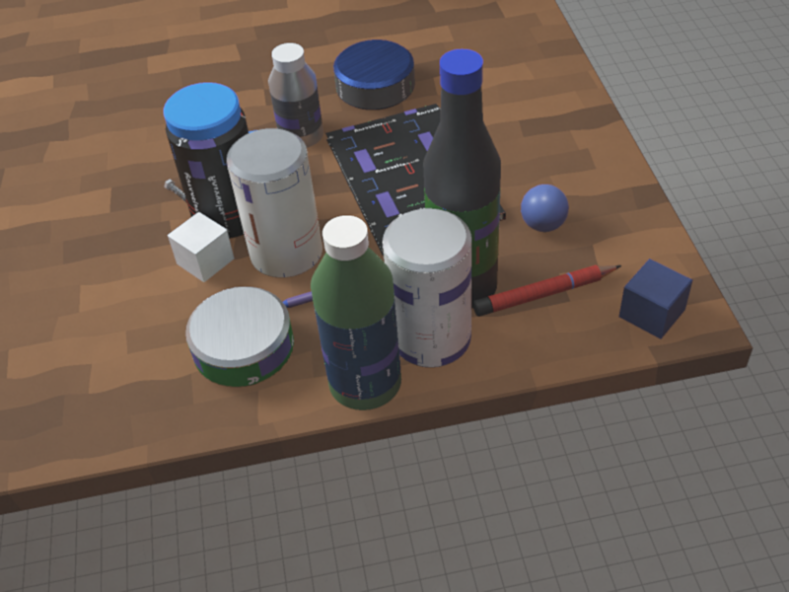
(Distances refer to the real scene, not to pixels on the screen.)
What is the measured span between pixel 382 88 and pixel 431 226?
31.5cm

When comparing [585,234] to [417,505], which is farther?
[417,505]

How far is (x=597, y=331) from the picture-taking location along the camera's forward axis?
0.804 m

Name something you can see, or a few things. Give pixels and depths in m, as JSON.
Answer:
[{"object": "can", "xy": [374, 74], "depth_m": 0.999}, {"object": "jar", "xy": [206, 149], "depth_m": 0.814}]

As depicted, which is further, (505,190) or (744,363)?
(505,190)

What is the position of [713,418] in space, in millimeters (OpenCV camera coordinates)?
(539, 207, 1633)

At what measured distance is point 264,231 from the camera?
0.817m

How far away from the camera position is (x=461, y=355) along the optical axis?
78.8 cm

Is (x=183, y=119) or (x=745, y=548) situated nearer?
(x=183, y=119)

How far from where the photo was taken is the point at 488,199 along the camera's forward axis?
742 mm

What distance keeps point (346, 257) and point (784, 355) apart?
1286 millimetres

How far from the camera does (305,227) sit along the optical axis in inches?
32.61

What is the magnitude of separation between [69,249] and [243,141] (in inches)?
8.76

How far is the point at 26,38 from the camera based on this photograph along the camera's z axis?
3.756 ft

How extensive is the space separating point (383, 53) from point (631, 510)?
0.872 m

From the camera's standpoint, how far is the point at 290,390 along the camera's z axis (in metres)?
0.783

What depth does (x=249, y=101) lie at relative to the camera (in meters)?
1.040

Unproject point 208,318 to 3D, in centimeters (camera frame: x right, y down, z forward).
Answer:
(-15.2, 1.8, 79.2)
